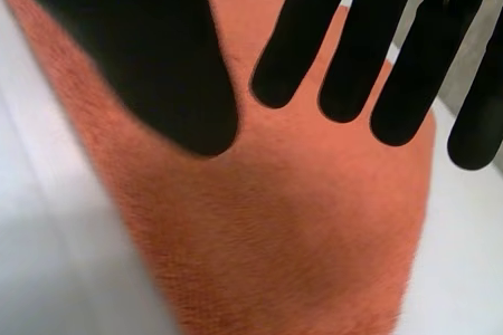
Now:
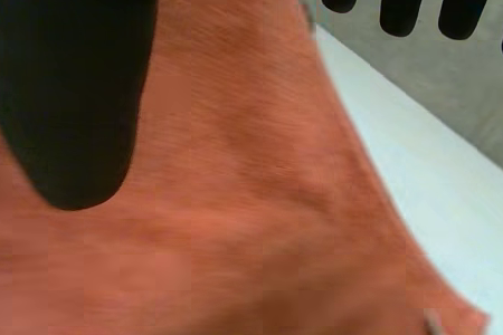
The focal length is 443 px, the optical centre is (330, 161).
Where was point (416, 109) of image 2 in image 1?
hidden
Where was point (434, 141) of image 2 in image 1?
hidden
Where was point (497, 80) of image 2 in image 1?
hidden
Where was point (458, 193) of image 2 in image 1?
hidden
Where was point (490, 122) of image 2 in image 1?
hidden
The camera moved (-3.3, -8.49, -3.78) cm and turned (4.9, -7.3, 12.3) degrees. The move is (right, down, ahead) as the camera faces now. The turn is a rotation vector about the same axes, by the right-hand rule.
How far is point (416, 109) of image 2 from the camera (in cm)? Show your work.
In image 1: hidden, so can't triangulate
Depth ≈ 69.1 cm
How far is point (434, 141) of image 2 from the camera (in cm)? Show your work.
In image 1: hidden, so can't triangulate
Depth ≈ 61.8 cm
